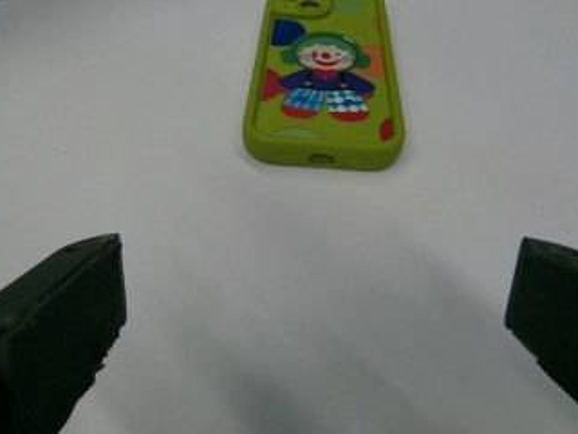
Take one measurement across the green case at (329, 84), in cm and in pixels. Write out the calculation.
Physical size ≈ 7.3 cm
Edges: (251, 84), (396, 84)
Size in pixels = 396 − 251 = 145 px
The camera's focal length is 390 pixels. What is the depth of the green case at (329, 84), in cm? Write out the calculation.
Depth = focal length × physical size / size in pixels = 390 × 7.3 / 145 = 19.6 cm
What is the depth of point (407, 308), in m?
0.143
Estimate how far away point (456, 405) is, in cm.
12.4
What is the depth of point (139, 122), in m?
0.202
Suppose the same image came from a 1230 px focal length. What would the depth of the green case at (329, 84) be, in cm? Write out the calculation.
Depth = focal length × physical size / size in pixels = 1230 × 7.3 / 145 = 61.9 cm
